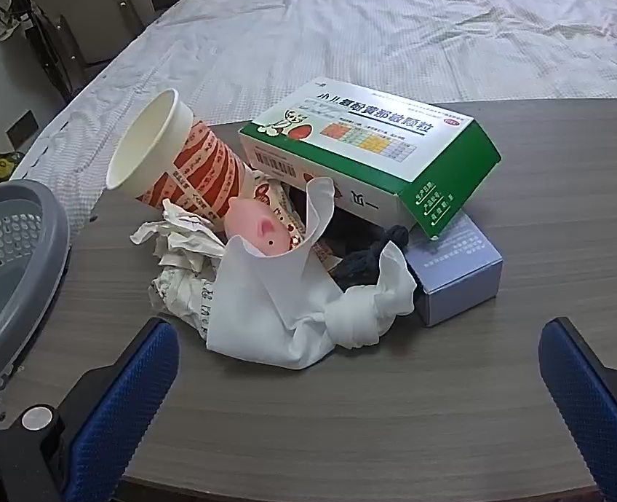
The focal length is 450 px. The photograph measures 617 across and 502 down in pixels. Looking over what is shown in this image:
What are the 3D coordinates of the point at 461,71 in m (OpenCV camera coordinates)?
(0.216, -0.255, 0.577)

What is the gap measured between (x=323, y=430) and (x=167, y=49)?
2.983 feet

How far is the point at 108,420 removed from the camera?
8.0 centimetres

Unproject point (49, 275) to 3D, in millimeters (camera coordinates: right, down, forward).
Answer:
(-195, 22, 295)

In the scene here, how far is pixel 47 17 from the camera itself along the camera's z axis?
45.90 inches

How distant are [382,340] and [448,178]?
91mm

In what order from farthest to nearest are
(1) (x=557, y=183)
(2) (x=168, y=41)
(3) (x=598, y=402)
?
(2) (x=168, y=41)
(1) (x=557, y=183)
(3) (x=598, y=402)

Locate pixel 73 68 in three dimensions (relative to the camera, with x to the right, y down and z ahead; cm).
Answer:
(-84.4, -60.8, 131.9)

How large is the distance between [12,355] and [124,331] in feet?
0.30

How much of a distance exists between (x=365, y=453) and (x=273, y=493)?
0.05 metres

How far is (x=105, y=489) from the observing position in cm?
7.4

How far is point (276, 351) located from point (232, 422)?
0.04m

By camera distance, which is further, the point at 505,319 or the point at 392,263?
the point at 505,319

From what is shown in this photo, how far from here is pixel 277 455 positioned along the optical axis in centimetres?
19.9

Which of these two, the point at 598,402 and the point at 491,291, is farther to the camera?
the point at 491,291

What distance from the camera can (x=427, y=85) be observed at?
0.57 meters

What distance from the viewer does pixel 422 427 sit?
0.19 meters

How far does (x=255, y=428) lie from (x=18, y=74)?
1832 millimetres

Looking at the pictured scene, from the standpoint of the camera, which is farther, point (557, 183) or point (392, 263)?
point (557, 183)

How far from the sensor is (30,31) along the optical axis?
4.010ft

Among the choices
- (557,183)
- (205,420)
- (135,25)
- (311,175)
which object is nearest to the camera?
(205,420)

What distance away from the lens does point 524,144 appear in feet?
1.00

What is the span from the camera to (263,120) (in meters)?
0.28
